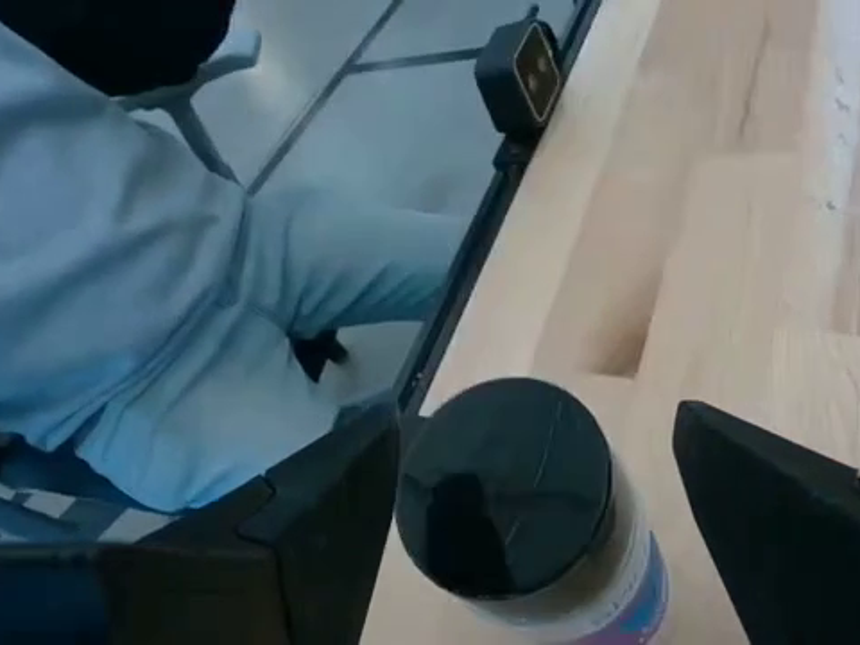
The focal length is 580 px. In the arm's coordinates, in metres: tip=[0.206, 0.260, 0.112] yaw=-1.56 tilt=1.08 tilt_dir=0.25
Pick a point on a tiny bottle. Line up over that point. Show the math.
Tiny bottle: at (509, 493)
Spot straight below the gripper: (535, 424)
Gap right in the picture ≈ -0.004 m
Gap up in the picture ≈ -0.014 m
Picture right, in the arm's axes = (cos(yaw), sin(yaw)) = (cos(-1.56), sin(-1.56)) = (0.011, -1.000)
Picture up, in the arm's axes = (-sin(yaw), cos(yaw)) = (1.000, 0.011)
Move = gap right × picture right + gap up × picture up = -0.004 × (0.011, -1.000) + (-0.014) × (1.000, 0.011) = (-0.014, 0.004) m
Target = tip + move = (0.206, 0.260) + (-0.014, 0.004) = (0.192, 0.264) m
Length of the move = √((-0.014)² + 0.004²) = 0.015 m
Already lined up (within 0.02 m)? 0.015 < 0.02, so yes
